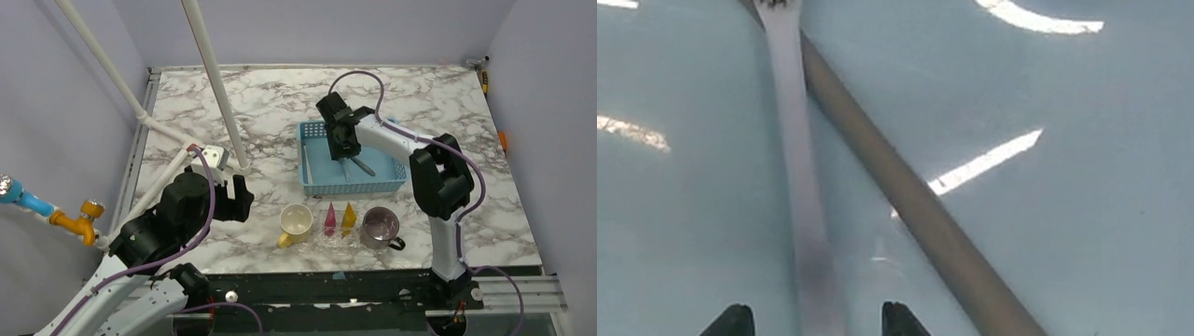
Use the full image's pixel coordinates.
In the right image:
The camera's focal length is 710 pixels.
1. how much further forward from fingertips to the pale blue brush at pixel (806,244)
2.6 centimeters
